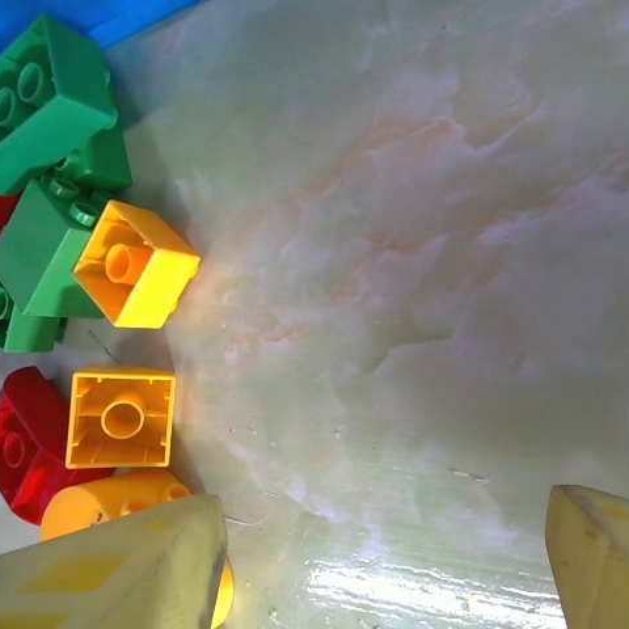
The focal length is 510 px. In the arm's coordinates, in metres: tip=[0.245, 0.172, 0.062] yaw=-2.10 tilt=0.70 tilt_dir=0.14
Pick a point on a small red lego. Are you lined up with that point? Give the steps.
Small red lego: pixel (21, 444)
Spot straight below the gripper: (471, 464)
Error right in the image ≈ -0.168 m
Error up in the image ≈ -0.001 m
Image right, in the arm's axes = (cos(yaw), sin(yaw)) = (cos(-2.10), sin(-2.10)) = (-0.505, -0.863)
Image up, in the arm's axes = (-sin(yaw), cos(yaw)) = (0.863, -0.505)
Move = error right · image right + error up · image up = -0.168 · (-0.505, -0.863) + (-0.001) · (0.863, -0.505) = (0.084, 0.145) m
Goal = tip + move = (0.245, 0.172) + (0.084, 0.145) = (0.329, 0.317) m
Distance to move = √(0.084² + 0.145²) = 0.168 m
Lined up (within 0.02 m)? 0.168 ≥ 0.02, so no
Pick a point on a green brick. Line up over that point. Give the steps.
Green brick: pixel (41, 243)
Spot straight below the gripper: (471, 464)
Error right in the image ≈ -0.140 m
Error up in the image ≈ 0.071 m
Image right, in the arm's axes = (cos(yaw), sin(yaw)) = (cos(-2.10), sin(-2.10)) = (-0.505, -0.863)
Image up, in the arm's axes = (-sin(yaw), cos(yaw)) = (0.863, -0.505)
Move = error right · image right + error up · image up = -0.140 · (-0.505, -0.863) + 0.071 · (0.863, -0.505) = (0.132, 0.085) m
Goal = tip + move = (0.245, 0.172) + (0.132, 0.085) = (0.377, 0.257) m
Distance to move = √(0.132² + 0.085²) = 0.157 m
Lined up to begin with (within 0.02 m)? 0.157 ≥ 0.02, so no
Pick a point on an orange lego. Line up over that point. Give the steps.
Orange lego: pixel (134, 267)
Spot straight below the gripper: (471, 464)
Error right in the image ≈ -0.107 m
Error up in the image ≈ 0.062 m
Image right, in the arm's axes = (cos(yaw), sin(yaw)) = (cos(-2.10), sin(-2.10)) = (-0.505, -0.863)
Image up, in the arm's axes = (-sin(yaw), cos(yaw)) = (0.863, -0.505)
Move = error right · image right + error up · image up = -0.107 · (-0.505, -0.863) + 0.062 · (0.863, -0.505) = (0.108, 0.061) m
Goal = tip + move = (0.245, 0.172) + (0.108, 0.061) = (0.353, 0.233) m
Distance to move = √(0.108² + 0.061²) = 0.124 m
Lined up to begin with (within 0.02 m)? 0.124 ≥ 0.02, so no
